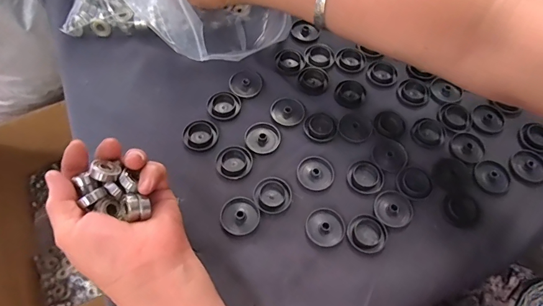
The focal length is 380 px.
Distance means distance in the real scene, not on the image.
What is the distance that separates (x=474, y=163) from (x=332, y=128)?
5.48 inches

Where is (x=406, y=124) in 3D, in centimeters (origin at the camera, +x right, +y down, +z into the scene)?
(13.6, -2.9, 37.7)

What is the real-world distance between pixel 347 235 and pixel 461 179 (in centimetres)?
12.2

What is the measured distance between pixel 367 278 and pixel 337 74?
213 mm

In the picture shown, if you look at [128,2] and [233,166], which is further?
[128,2]

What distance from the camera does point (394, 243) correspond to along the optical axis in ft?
1.043

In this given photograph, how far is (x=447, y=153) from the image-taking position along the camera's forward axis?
0.359m

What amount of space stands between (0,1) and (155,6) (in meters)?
0.278

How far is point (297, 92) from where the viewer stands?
0.388 m

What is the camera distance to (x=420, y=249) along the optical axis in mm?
316

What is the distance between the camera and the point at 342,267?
11.99 inches

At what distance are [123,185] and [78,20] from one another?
9.17 inches

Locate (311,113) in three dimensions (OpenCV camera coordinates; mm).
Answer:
(40, -40, 379)

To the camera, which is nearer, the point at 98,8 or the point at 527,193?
the point at 527,193

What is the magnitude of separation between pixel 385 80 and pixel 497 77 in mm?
151

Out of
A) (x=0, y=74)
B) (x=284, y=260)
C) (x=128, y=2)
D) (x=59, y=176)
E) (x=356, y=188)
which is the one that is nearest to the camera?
(x=59, y=176)

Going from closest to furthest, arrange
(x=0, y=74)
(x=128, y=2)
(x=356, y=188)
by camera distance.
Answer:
(x=356, y=188) < (x=128, y=2) < (x=0, y=74)

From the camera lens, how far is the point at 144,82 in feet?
1.278

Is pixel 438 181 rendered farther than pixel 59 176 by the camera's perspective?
Yes

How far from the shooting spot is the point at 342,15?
0.310m

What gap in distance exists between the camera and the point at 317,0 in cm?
32.1

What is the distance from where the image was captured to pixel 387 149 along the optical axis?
35.8 centimetres

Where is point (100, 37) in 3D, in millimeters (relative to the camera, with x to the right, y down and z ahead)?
(-189, -127, 416)
